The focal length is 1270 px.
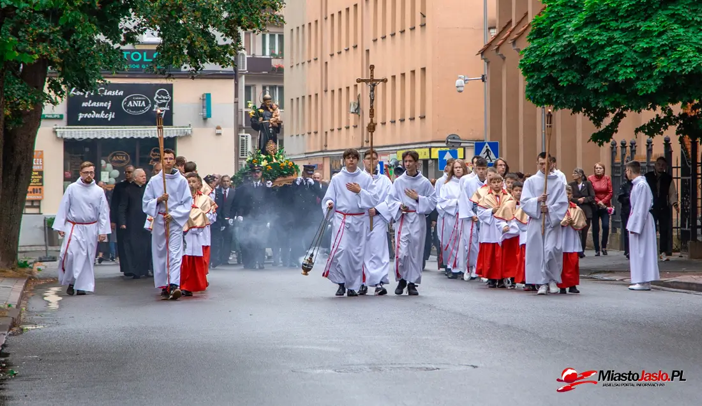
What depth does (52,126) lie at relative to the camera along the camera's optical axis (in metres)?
38.7

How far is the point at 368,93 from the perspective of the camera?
5856 centimetres

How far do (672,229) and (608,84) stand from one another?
15.9 feet

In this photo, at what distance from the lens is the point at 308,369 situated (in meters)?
9.34

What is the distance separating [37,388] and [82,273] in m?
9.07

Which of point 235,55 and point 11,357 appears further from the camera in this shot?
point 235,55

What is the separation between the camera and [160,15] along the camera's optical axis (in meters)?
21.5

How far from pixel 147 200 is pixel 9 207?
5522mm

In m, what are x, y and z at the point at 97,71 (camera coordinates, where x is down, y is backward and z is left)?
(-2.24, -21.72, 4.32)

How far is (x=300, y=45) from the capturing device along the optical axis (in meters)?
71.1

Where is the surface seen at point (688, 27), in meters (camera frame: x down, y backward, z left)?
(-2.81, -20.41, -5.41)

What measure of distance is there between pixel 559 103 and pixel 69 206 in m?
8.67

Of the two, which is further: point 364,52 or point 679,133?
point 364,52

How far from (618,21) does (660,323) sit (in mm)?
9773

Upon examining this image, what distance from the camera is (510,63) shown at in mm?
38594

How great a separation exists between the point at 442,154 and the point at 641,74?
659 inches

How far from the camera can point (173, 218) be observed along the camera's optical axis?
16.6m

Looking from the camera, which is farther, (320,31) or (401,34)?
(320,31)

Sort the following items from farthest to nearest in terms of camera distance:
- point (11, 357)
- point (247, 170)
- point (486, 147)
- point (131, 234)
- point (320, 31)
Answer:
point (320, 31) > point (486, 147) > point (247, 170) > point (131, 234) > point (11, 357)

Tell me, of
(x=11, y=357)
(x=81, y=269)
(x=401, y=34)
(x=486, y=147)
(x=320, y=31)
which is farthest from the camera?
(x=320, y=31)

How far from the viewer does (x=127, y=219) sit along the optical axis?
2217 centimetres

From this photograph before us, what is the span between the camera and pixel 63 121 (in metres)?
38.9

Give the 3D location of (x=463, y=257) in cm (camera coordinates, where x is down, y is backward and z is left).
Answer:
(89, -2053, -181)
